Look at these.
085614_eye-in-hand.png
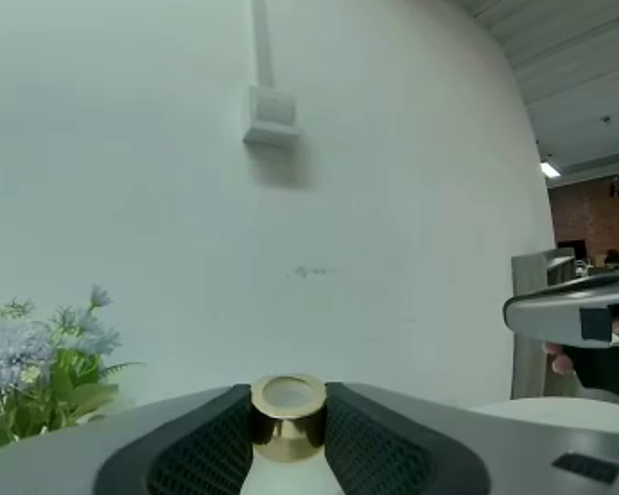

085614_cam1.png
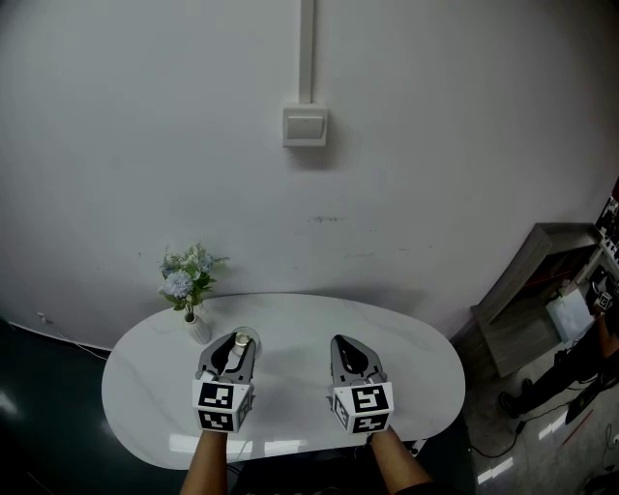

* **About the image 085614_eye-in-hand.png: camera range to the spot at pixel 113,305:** 29.0 cm
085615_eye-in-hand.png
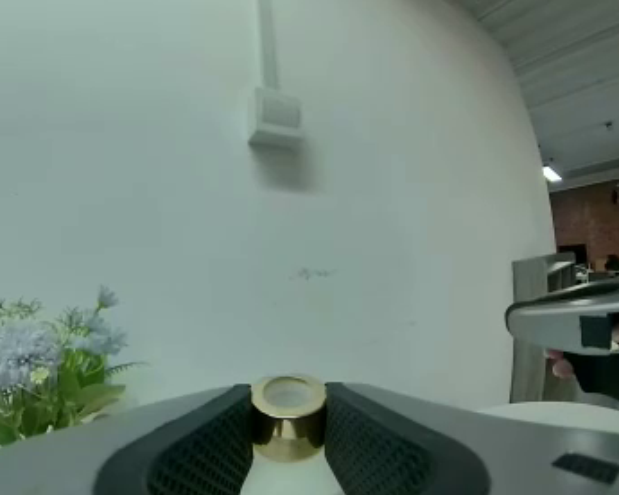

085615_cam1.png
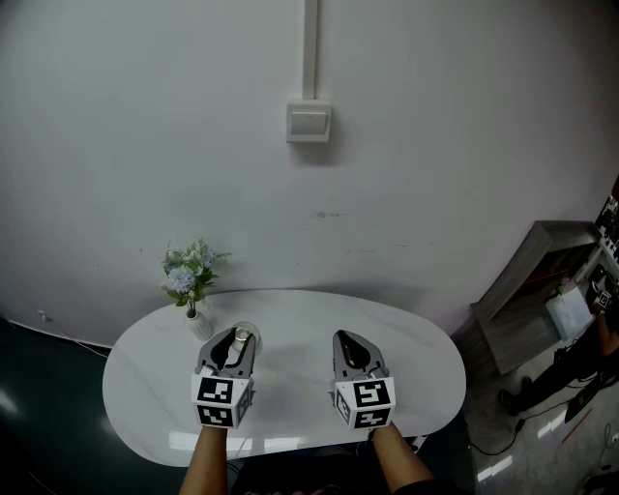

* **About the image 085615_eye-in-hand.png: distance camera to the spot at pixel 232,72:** 41.0 cm
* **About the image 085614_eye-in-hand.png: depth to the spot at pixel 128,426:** 6.2 cm
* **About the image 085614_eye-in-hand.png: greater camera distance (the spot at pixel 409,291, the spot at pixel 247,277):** the spot at pixel 409,291
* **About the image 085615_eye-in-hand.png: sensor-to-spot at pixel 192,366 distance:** 33.6 cm
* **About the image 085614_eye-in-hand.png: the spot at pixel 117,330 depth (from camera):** 28.8 cm
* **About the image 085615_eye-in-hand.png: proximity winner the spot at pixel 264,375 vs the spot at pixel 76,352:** the spot at pixel 76,352
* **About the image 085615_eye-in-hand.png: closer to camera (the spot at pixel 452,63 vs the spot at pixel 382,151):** the spot at pixel 382,151
